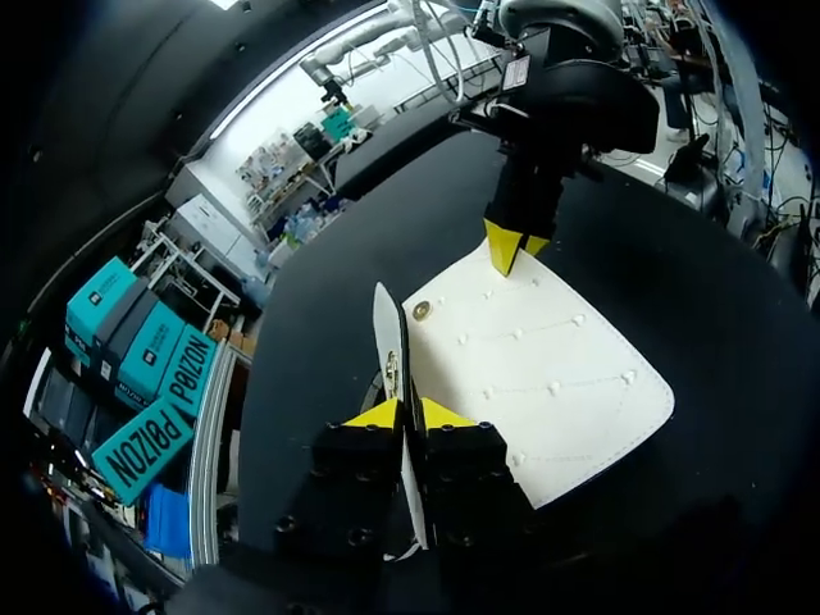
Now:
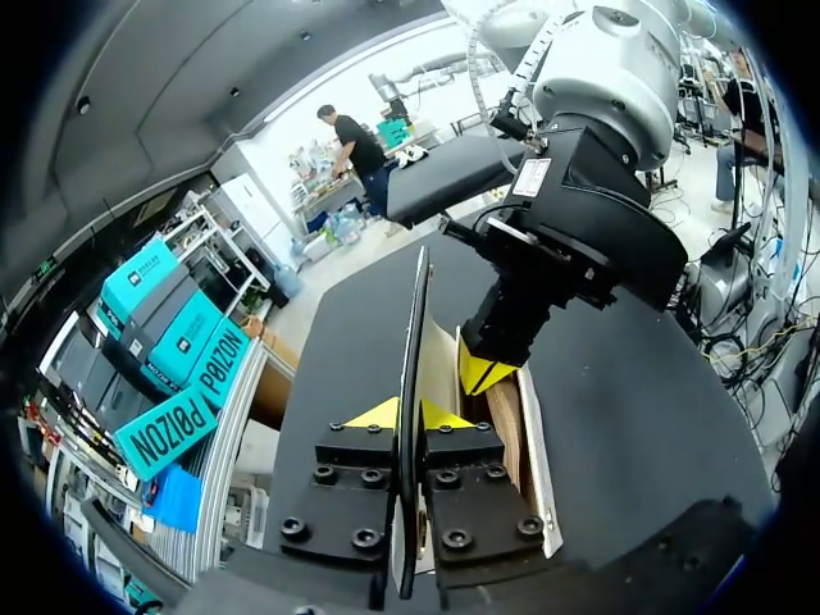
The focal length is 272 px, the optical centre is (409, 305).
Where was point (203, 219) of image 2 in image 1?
[164, 246]
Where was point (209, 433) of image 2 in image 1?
[186, 445]
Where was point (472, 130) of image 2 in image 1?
[415, 109]
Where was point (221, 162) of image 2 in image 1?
[173, 187]
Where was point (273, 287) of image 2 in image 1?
[244, 301]
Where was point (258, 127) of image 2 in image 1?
[205, 146]
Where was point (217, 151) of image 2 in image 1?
[168, 177]
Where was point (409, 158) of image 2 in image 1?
[354, 141]
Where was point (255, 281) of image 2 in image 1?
[225, 298]
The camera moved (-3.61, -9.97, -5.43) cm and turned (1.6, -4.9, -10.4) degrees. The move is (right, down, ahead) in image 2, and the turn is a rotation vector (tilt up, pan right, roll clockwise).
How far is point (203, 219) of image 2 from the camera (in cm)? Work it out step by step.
Same point in image 1: (164, 246)
Lens distortion: too large to triangulate
Estimated depth ≈ 288.6 cm
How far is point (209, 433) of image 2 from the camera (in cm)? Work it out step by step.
Same point in image 1: (186, 445)
Lens distortion: too large to triangulate
Estimated depth ≈ 59.3 cm
